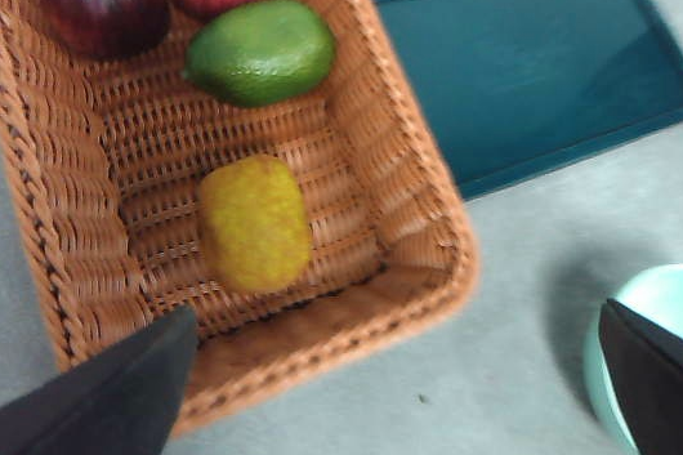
[request] If you stood behind the camera looking the way it points, which hand would be on the side of the dark teal tray at x=534, y=63: right or left? Format: JSON
[reply] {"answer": "right"}
[request] If the gripper was sweeping leftward in the camera view to line up with the green fruit at x=263, y=52 and stopped now, which describes its error, stopped short or overshot? Format: JSON
[reply] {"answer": "stopped short"}
